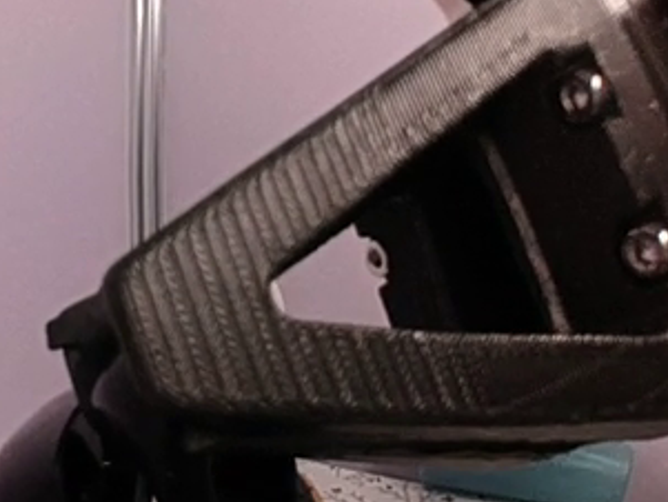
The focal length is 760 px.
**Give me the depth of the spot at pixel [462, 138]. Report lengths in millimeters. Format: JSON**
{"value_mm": 103}

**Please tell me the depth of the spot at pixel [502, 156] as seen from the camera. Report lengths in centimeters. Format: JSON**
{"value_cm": 10.1}

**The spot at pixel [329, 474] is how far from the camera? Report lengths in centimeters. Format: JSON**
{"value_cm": 79.3}

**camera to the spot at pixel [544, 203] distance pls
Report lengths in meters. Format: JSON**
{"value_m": 0.097}

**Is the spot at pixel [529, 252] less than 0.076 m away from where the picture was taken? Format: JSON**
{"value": false}

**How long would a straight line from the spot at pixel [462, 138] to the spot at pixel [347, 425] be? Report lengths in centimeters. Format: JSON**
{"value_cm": 4.8}

